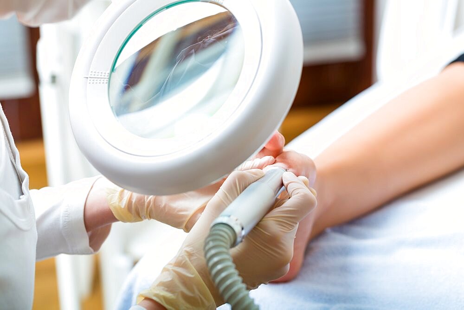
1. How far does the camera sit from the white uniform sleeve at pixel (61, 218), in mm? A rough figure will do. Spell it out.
One thousand one hundred thirty-two millimetres.
